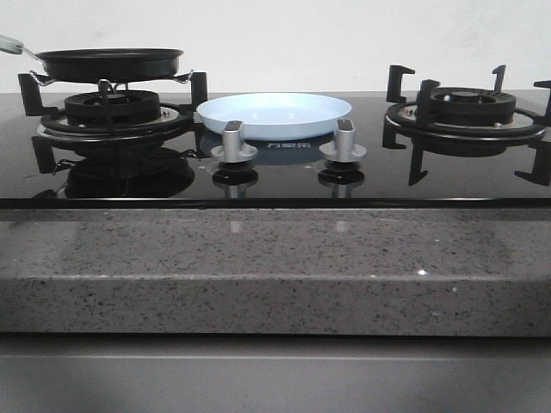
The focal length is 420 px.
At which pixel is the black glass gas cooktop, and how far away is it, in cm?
(199, 165), 84.3 cm
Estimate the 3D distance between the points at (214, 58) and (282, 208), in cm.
54.3
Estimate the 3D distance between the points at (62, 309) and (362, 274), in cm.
17.3
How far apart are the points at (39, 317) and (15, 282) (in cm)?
2.5
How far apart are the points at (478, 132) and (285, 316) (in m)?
0.321
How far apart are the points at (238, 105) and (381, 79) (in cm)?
32.4
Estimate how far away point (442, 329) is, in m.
0.245
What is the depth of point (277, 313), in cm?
24.3
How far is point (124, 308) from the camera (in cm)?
24.4
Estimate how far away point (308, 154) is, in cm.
44.8
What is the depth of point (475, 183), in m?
0.849
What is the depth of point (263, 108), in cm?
59.1
